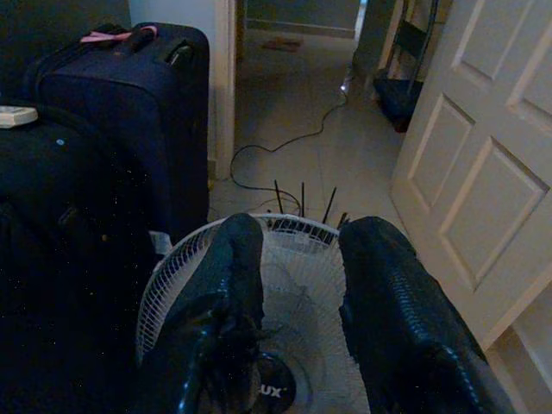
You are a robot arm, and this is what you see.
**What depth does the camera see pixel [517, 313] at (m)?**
0.767 metres.

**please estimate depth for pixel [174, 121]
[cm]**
62.5 centimetres.

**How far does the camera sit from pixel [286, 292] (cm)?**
52.4 centimetres.

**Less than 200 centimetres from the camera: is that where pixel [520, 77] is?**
Yes.

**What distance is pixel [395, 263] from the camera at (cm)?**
7.3 centimetres.

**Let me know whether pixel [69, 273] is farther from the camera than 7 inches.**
Yes.

